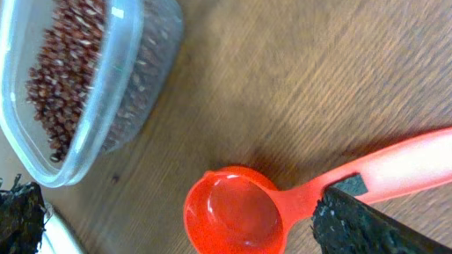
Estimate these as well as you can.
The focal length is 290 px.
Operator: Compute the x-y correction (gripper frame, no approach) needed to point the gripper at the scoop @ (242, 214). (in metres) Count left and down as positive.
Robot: -0.036, 0.069
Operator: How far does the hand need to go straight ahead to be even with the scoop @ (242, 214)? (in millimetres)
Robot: 58
